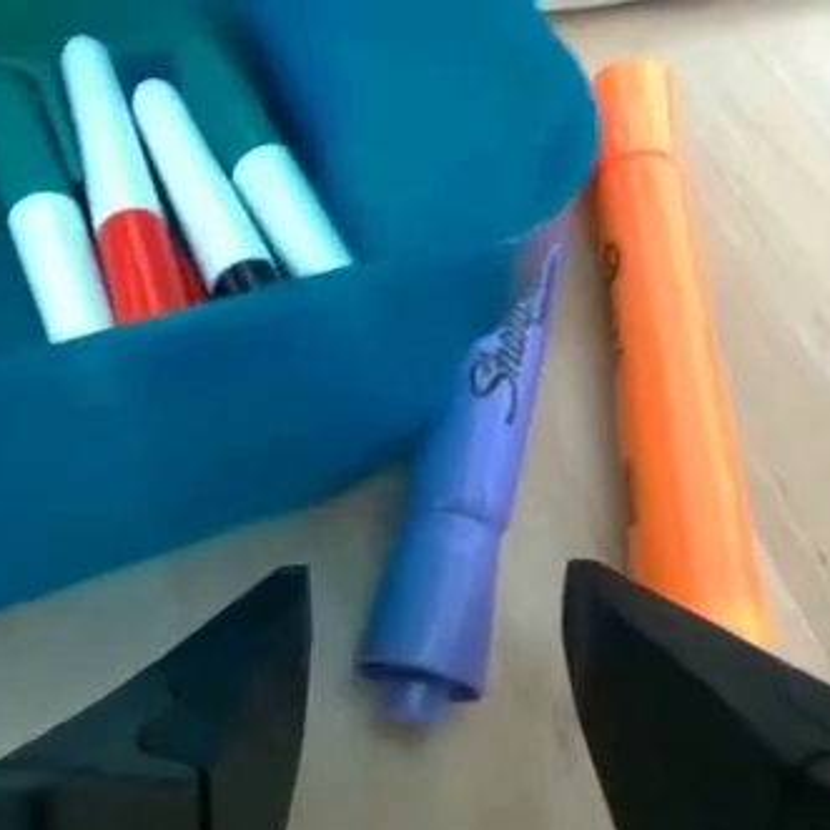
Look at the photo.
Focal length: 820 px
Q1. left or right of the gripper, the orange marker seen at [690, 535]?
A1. right

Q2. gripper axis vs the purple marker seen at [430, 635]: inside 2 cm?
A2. yep

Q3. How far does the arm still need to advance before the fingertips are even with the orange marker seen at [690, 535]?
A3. 1.7 cm

